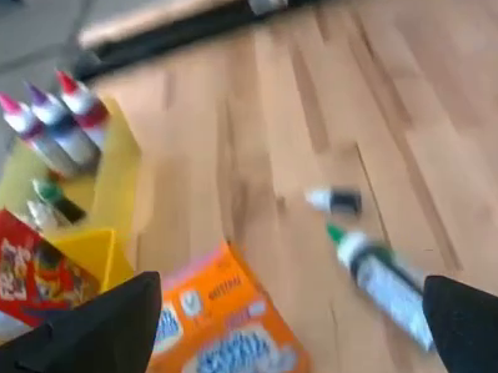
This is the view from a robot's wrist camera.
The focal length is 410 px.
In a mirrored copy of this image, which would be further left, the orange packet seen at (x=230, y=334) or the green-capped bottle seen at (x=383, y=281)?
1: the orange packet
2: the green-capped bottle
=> 2
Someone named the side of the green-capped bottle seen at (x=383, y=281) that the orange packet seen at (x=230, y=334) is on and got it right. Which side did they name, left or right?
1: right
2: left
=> 2
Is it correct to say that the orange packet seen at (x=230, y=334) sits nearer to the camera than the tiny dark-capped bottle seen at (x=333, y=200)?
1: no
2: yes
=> 2
